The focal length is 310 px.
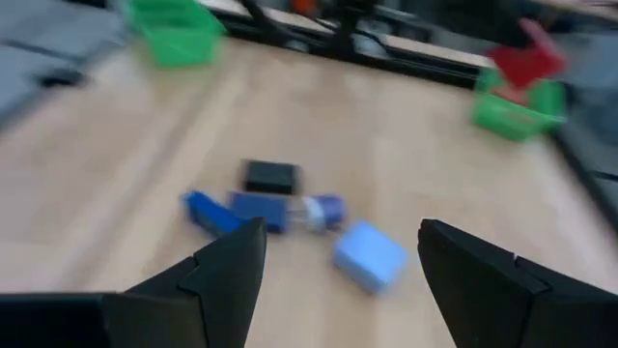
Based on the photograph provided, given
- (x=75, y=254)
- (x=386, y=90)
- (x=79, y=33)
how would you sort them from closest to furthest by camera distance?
1. (x=75, y=254)
2. (x=386, y=90)
3. (x=79, y=33)

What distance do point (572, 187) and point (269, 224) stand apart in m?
0.43

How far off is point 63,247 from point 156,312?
288mm

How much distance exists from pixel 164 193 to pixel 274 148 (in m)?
0.14

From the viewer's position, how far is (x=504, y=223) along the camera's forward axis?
363 millimetres

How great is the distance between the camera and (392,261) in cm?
27.2

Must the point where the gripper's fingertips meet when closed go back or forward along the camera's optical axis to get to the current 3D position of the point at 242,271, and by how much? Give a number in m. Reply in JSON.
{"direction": "back", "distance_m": 0.029}

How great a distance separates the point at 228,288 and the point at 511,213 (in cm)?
40.4

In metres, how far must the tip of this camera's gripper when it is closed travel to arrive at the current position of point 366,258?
0.17

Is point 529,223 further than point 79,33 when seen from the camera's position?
No

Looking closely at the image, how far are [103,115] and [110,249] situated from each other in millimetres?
198

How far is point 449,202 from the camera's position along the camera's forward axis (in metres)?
0.37

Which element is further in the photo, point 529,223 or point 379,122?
point 379,122

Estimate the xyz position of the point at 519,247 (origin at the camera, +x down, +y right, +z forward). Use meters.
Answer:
(0.079, 0.230, 0.341)

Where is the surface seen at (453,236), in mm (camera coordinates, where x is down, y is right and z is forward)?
(17, 40, 86)

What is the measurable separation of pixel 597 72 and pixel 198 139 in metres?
3.68

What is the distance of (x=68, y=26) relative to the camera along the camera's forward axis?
82.05 inches

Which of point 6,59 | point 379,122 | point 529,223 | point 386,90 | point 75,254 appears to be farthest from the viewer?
point 6,59

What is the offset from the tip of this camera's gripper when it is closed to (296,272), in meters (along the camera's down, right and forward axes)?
(0.067, -0.023, 0.171)

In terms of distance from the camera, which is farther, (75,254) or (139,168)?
(139,168)

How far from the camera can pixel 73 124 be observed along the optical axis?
1.192 feet

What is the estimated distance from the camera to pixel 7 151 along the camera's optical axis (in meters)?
0.32

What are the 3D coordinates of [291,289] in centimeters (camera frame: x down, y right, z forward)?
(9.7, -1.7, 26.9)

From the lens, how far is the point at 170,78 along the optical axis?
460mm

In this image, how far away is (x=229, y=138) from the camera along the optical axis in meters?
0.39

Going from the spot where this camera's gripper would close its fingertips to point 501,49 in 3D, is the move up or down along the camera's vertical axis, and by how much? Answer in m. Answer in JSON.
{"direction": "up", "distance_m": 0.144}

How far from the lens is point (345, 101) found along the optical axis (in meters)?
0.49
